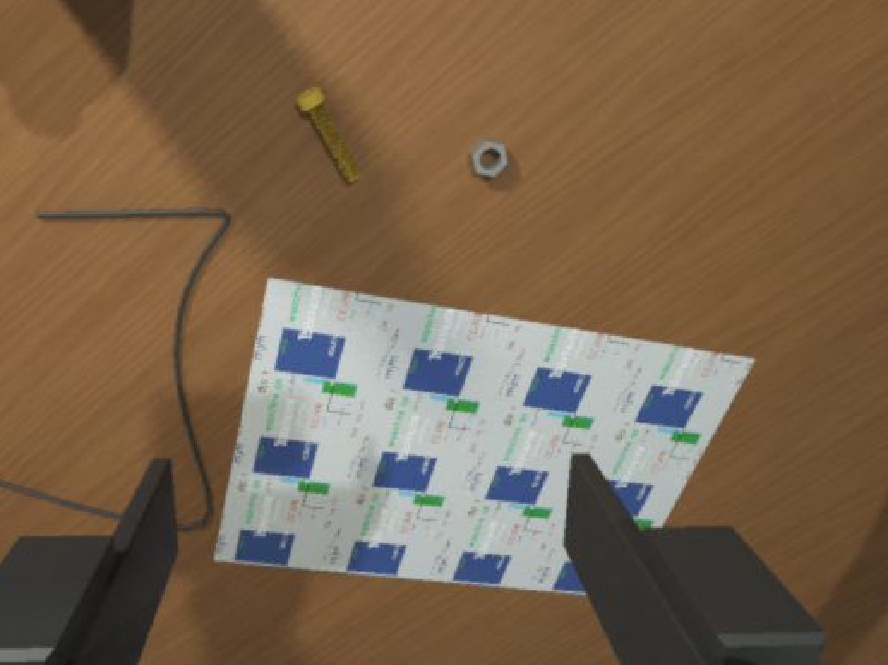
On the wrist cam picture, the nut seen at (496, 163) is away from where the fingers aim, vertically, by four centimetres up.
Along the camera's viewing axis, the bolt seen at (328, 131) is thirty-six centimetres out.
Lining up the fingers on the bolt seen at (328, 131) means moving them one centimetre left and six centimetres up.
